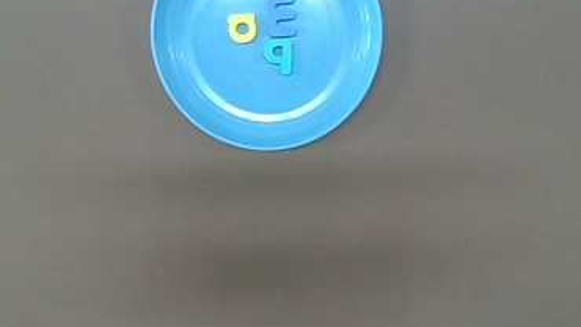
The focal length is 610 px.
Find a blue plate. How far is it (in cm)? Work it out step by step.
Location: (266, 11)
Endpoints: (151, 32), (380, 32)
Apparent span = 380 - 151 = 229 px
Real span ≈ 19.5 cm
Depth = focal length · real span / apparent span = 610 · 19.5 / 229 = 51.9 cm
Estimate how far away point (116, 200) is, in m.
0.581
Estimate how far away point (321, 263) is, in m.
0.582
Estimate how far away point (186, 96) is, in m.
0.538
